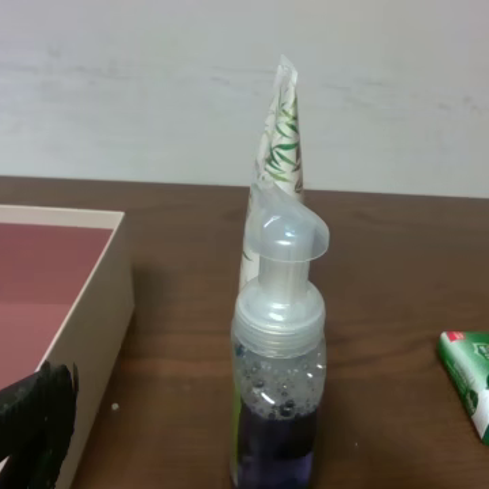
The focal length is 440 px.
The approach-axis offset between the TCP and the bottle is 8.1 cm.
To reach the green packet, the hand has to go right.
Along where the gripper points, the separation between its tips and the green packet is 18.3 cm.
